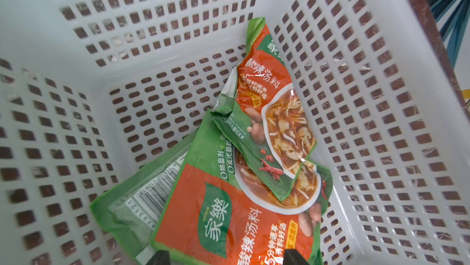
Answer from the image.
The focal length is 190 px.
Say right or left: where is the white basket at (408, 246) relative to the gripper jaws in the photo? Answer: right
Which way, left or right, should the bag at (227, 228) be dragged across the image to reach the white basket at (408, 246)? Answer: right
